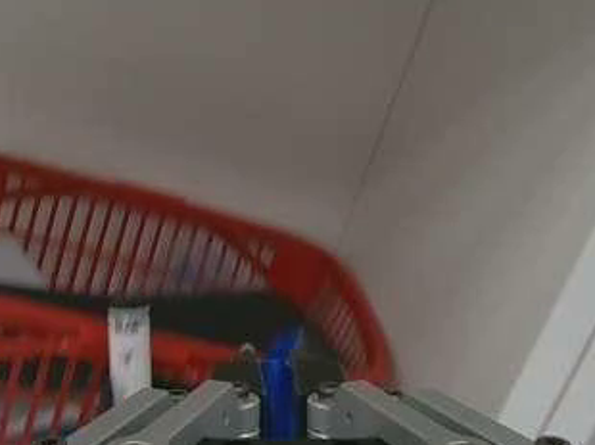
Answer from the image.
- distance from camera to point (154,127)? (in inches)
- The depth is 18.1 in.
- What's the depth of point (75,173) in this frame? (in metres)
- Approximately 0.453 m.
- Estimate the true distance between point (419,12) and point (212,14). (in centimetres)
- roughly 12.6 cm
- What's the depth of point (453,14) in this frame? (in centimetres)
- Point (453,14) sits about 42.1 cm away.
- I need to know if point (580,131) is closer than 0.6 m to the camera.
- yep
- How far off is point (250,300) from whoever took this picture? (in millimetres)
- Maybe 466 mm.
